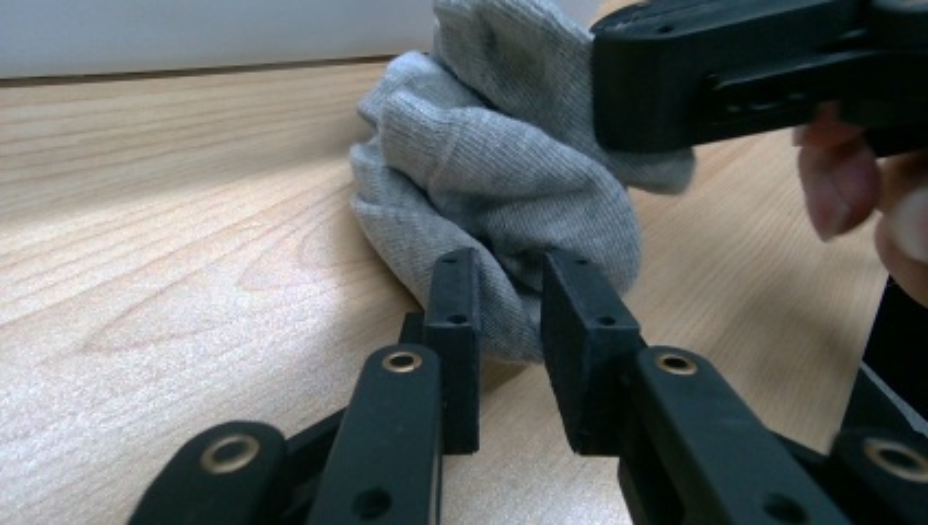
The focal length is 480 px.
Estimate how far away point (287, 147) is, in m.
0.143
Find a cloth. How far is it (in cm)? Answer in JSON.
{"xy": [489, 176], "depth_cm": 9.4}
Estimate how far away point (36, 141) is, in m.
0.114
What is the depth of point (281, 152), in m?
0.140
